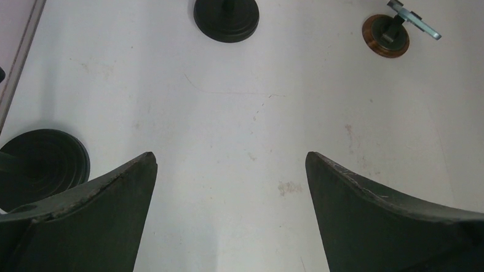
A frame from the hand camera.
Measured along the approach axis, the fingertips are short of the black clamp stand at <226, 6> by 13.7 inches.
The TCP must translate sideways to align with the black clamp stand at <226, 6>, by 0.3 inches to the left.
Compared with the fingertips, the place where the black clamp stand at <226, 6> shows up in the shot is higher.
